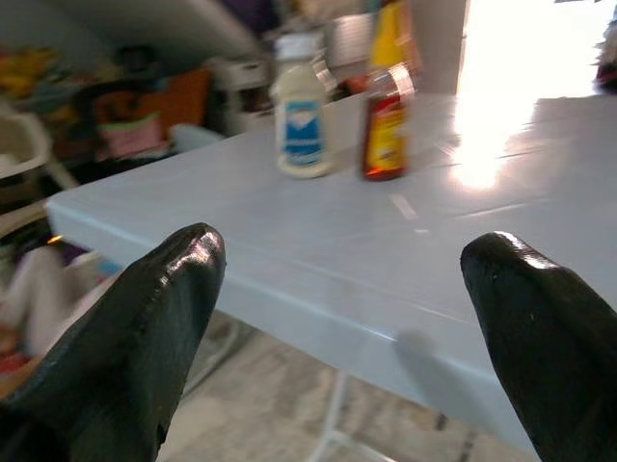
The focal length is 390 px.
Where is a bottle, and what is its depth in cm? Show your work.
Pixel: (388, 84)
Edge pixels: (366, 89), (412, 92)
Apparent size = sqrt((412 - 366)**2 + (92 - 89)**2) = 46 px
Real size ~ 4.6 cm
Depth = focal length * real size / apparent size = 390 * 4.6 / 46 = 39.0 cm
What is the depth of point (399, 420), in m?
0.963
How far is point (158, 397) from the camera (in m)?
0.068
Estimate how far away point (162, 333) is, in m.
0.067
